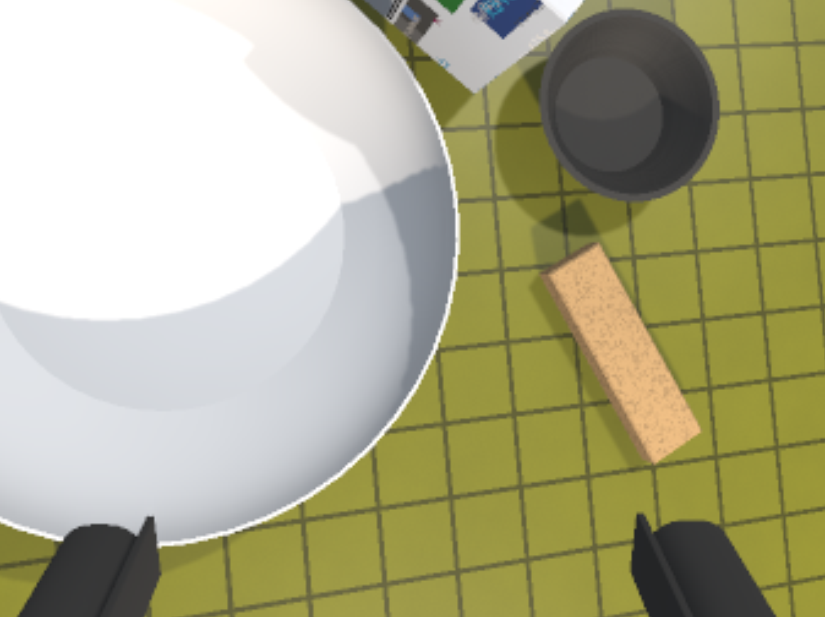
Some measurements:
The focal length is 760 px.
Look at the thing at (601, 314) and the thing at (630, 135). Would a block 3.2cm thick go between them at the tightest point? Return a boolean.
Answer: False
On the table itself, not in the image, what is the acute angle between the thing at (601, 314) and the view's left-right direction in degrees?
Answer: 60
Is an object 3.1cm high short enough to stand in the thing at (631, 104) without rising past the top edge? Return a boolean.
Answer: False
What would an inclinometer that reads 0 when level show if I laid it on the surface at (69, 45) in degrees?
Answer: 32
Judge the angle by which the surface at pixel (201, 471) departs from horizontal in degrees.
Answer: 40
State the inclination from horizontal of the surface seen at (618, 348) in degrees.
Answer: 0
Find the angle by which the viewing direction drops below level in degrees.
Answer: 78
